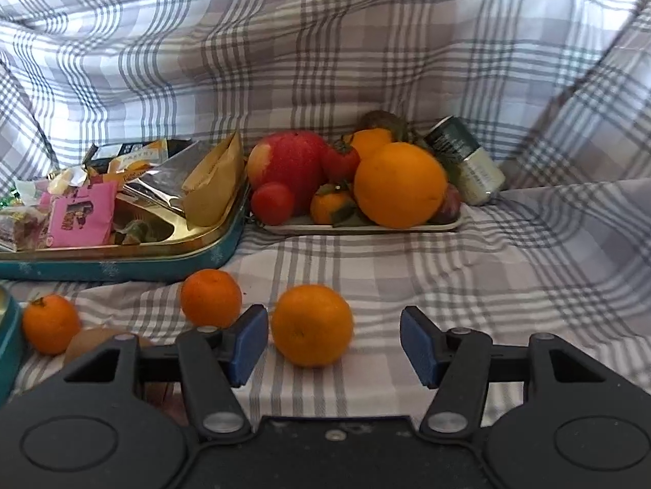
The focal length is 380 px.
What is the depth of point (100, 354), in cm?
7.3
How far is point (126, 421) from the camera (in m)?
0.051
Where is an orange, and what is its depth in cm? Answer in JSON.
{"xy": [312, 319], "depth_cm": 18.7}
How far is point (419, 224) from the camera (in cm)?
30.5
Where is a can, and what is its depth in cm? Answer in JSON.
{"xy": [468, 164], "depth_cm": 37.7}
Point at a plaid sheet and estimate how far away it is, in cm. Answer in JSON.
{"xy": [539, 14], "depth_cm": 29.2}
